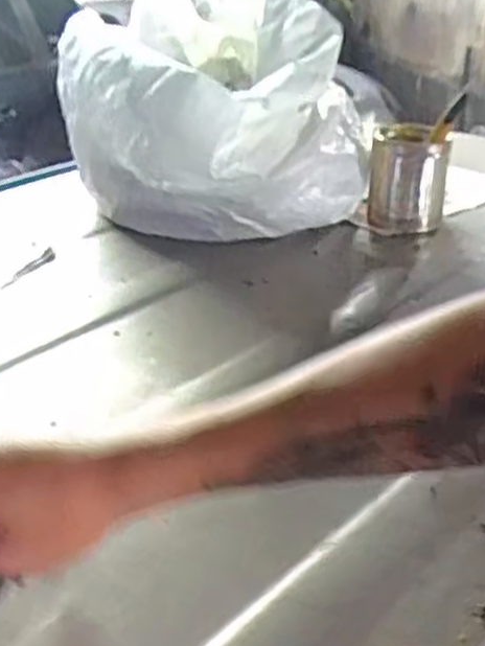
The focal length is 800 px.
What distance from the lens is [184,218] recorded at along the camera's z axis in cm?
92.3

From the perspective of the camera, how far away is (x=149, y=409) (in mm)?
624

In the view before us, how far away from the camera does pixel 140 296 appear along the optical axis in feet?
2.772

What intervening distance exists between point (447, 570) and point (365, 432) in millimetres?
212

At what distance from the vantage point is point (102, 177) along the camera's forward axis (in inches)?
38.24

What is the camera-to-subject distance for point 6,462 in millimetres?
370

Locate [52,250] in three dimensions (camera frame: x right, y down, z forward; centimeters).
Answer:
(-22.0, -8.4, 94.6)

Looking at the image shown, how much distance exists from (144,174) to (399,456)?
585mm

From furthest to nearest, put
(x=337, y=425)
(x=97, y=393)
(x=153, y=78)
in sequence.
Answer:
1. (x=153, y=78)
2. (x=97, y=393)
3. (x=337, y=425)

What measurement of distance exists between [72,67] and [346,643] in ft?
2.366

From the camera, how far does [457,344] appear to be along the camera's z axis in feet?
1.149

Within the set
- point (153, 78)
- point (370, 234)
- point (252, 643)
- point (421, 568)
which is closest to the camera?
point (252, 643)

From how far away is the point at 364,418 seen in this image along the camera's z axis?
0.355 meters

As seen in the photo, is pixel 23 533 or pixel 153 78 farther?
pixel 153 78

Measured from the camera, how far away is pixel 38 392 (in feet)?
2.224

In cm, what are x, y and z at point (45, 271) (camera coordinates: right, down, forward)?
(-21.8, -5.7, 90.2)

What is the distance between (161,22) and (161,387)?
0.594m

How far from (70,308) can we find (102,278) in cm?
5.4

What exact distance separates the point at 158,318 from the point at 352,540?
1.088 ft

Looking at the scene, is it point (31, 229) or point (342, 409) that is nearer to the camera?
point (342, 409)

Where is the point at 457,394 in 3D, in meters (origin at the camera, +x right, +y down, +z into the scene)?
(0.094, 0.031, 0.344)

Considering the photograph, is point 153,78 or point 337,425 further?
point 153,78

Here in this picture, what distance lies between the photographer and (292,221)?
3.063 ft
